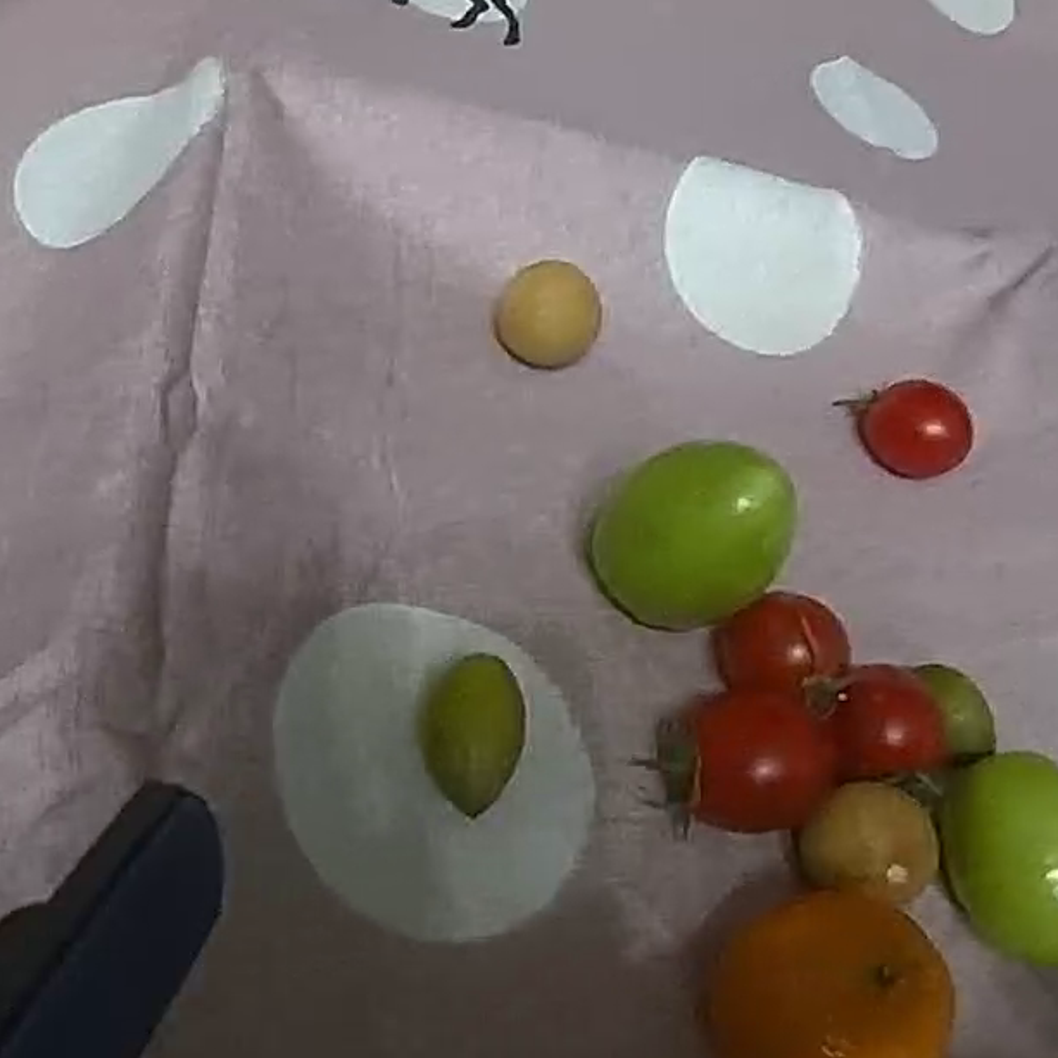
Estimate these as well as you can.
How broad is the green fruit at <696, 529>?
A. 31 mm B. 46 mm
B. 46 mm
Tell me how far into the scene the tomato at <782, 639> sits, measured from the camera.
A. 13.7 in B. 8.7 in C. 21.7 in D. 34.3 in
B. 8.7 in
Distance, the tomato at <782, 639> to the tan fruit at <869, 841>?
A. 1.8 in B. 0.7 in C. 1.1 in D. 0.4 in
A. 1.8 in
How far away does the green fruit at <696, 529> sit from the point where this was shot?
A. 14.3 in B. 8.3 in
B. 8.3 in
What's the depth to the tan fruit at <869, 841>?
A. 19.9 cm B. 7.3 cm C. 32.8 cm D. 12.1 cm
A. 19.9 cm
